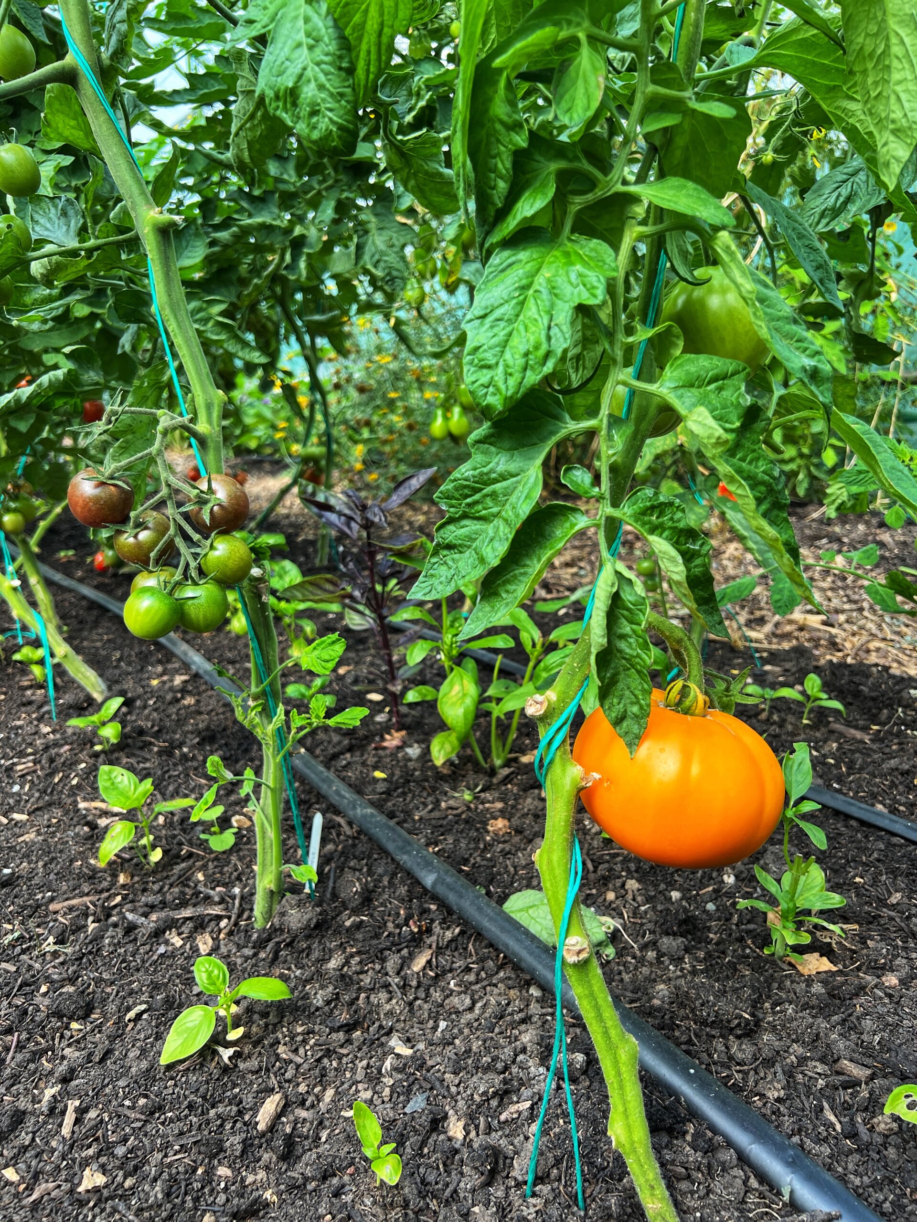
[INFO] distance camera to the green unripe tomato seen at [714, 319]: 0.475 meters.
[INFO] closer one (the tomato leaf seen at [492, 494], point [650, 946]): The tomato leaf seen at [492, 494].
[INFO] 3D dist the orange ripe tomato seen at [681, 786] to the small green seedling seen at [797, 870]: 0.234 meters.
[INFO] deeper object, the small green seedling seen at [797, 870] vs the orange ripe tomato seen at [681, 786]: The small green seedling.
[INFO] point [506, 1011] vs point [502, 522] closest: Point [502, 522].
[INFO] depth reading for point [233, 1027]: 0.674 meters.
